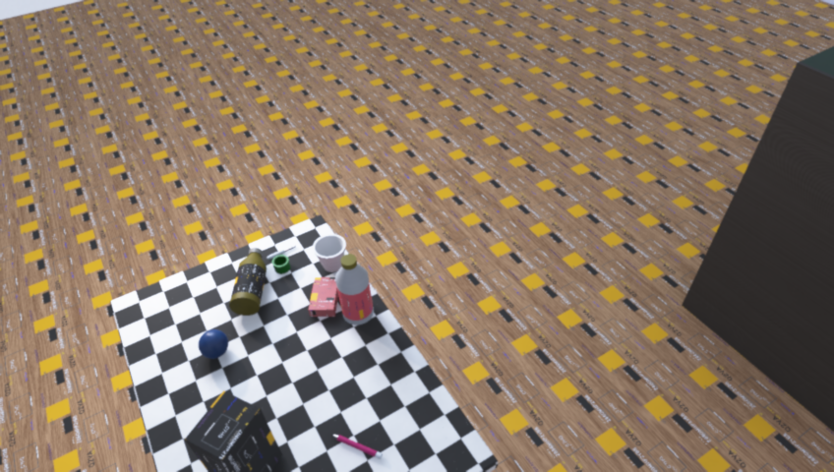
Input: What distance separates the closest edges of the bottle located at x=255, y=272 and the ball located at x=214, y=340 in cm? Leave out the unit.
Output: 6
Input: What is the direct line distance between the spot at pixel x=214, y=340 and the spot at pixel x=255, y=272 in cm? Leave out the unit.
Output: 17
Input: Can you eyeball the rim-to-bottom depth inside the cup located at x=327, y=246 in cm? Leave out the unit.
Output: 6
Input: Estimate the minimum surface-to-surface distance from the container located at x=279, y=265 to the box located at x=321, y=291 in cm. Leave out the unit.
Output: 8
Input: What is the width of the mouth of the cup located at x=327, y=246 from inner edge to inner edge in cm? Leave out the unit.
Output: 6
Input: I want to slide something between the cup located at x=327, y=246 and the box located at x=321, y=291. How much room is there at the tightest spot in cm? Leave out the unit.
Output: 3
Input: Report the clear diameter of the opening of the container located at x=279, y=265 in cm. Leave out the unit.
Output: 3
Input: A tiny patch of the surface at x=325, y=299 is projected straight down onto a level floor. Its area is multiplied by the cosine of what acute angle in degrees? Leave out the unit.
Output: 0
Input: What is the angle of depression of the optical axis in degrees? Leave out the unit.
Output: 45
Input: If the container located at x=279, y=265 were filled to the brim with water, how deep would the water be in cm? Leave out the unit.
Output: 2
